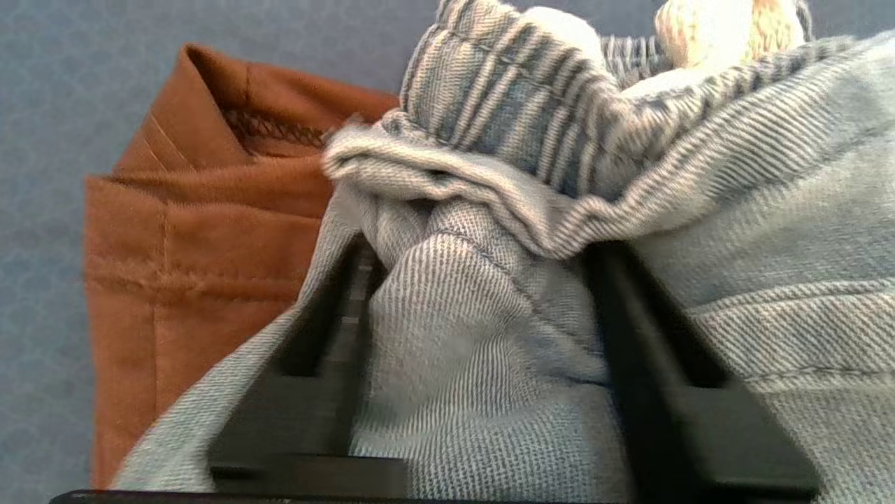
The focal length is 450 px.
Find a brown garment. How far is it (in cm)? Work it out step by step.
Position in the image: (206, 207)
Endpoints: (95, 420), (280, 68)
Size in pixels = sqrt((280 - 95)^2 + (420 - 68)^2) = 398 px
Physical size: about 10.3 cm
Distance from the camera = focal length * physical size / size in pixels = 450 * 10.3 / 398 = 11.6 cm
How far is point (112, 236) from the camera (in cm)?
11.2
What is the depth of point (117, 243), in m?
0.112
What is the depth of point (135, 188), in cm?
11.5
